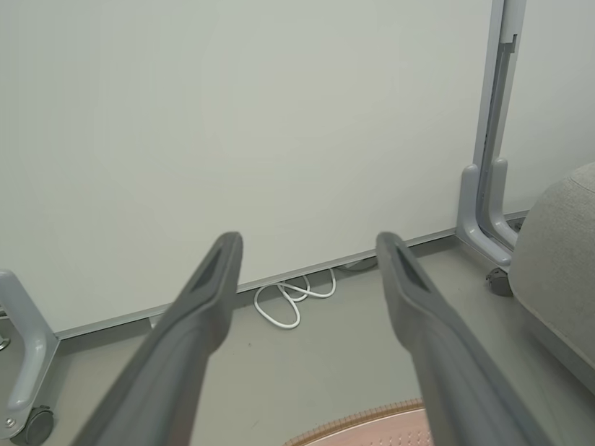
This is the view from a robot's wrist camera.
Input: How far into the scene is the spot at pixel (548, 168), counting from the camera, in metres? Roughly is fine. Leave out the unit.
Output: 0.83
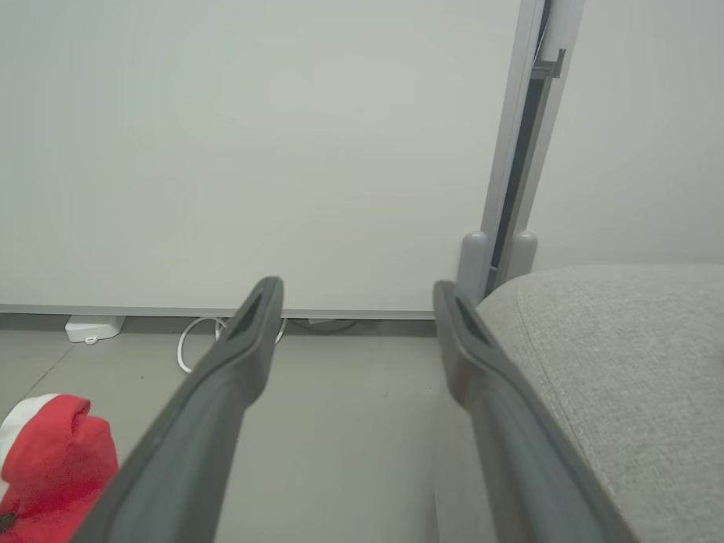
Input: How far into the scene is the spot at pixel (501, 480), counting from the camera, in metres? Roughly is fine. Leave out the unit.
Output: 0.06
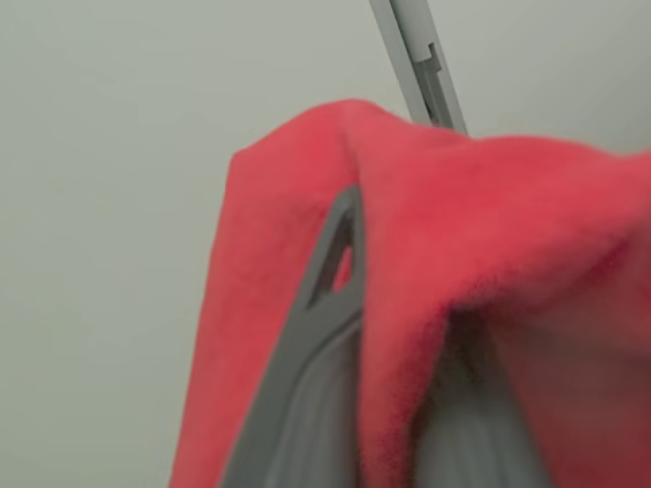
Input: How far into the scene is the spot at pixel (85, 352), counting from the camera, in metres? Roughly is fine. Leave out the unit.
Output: 0.61
